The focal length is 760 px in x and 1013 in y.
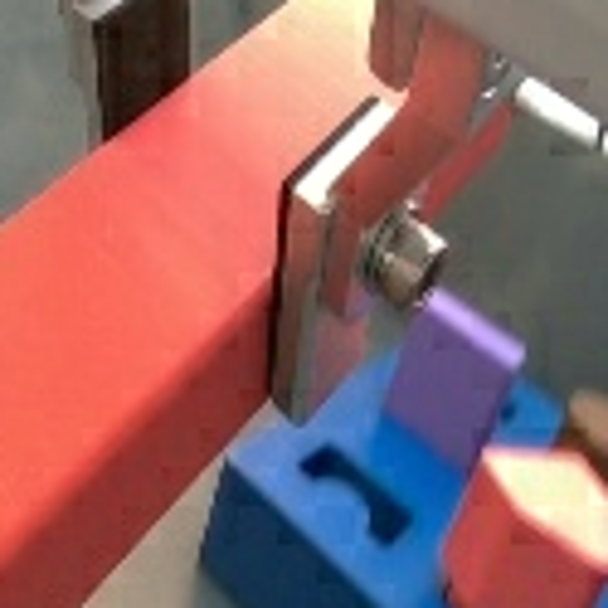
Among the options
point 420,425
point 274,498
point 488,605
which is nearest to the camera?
point 488,605

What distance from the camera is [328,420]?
38.8cm

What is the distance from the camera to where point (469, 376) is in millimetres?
387

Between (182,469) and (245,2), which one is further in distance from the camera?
(245,2)

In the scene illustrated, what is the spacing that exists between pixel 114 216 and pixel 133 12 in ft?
0.098

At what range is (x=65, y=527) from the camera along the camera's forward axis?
9.6cm

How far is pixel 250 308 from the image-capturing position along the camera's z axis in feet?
0.384

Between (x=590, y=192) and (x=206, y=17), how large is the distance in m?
0.322

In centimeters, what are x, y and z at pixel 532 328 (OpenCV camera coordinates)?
(16.1, 1.5, 57.4)

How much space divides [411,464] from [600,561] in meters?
0.117

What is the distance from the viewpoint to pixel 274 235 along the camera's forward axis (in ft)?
0.404

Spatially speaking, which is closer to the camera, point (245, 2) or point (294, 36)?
point (294, 36)

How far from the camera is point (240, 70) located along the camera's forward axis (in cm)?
14.6

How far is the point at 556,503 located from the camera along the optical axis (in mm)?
297

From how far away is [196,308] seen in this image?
0.370ft

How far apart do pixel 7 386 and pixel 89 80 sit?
5.0 centimetres

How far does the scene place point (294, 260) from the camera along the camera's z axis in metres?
0.115

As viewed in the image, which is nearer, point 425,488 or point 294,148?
point 294,148

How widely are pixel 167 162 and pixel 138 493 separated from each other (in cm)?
4.4

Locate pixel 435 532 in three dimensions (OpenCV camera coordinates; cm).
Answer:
(5.9, 7.8, 35.1)

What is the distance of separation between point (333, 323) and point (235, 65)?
4.5cm

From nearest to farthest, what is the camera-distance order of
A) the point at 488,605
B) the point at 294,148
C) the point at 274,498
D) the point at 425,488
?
1. the point at 294,148
2. the point at 488,605
3. the point at 274,498
4. the point at 425,488

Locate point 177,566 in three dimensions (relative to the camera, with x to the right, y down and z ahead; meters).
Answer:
(-0.060, 0.093, 0.350)
